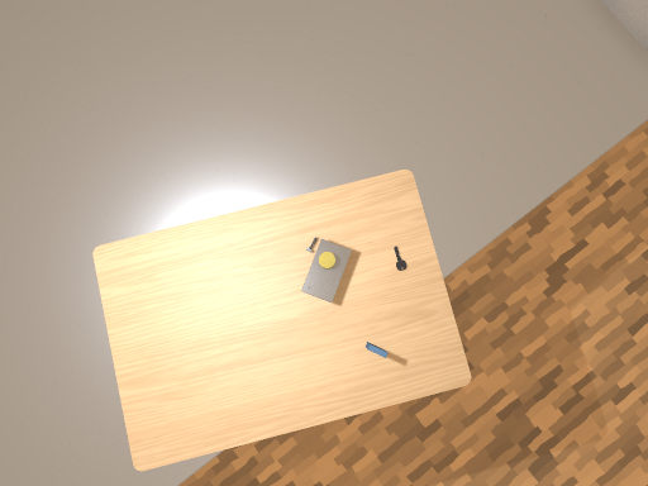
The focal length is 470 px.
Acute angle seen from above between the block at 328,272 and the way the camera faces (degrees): 23
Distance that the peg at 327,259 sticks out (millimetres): 19
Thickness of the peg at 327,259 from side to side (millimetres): 31
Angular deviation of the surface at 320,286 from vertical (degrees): 90
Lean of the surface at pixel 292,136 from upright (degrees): 90
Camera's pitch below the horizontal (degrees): 83
